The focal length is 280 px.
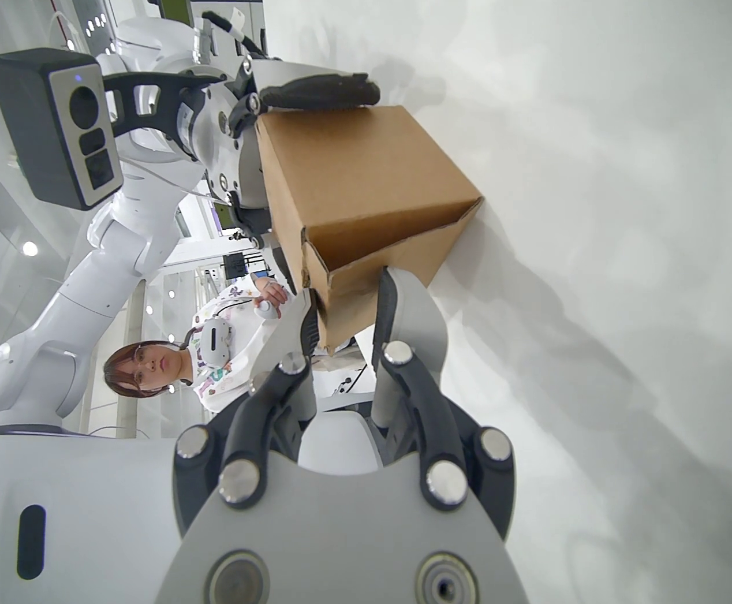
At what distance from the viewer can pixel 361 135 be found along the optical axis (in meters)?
0.125

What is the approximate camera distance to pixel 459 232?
133 millimetres

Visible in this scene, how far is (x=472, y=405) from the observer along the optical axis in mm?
169

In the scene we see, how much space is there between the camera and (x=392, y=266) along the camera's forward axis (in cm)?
11.7

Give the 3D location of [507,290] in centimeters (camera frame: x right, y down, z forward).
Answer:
(6.2, -0.5, 11.9)

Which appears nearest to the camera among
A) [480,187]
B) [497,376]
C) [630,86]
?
[630,86]

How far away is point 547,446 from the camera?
0.122 m

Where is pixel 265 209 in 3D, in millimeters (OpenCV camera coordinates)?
(-68, -63, 178)

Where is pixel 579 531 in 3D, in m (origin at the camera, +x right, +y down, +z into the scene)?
(0.094, 0.101, 0.114)

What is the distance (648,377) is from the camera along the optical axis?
0.077 metres

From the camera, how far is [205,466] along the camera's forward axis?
2.46 inches

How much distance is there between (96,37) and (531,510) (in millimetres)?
7185

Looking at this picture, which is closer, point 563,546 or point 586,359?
point 586,359

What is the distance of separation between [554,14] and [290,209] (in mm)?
106

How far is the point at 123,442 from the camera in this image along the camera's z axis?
1.209 ft

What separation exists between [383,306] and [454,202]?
0.053m

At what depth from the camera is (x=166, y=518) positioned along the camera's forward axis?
326 mm

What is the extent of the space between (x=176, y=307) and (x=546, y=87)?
19.540 ft

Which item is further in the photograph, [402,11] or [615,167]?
[402,11]

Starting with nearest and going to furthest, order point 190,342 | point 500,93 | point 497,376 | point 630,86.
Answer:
point 630,86, point 500,93, point 497,376, point 190,342

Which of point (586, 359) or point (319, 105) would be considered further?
point (319, 105)

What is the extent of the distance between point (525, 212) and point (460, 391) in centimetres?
11.8

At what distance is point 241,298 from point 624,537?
0.987 metres
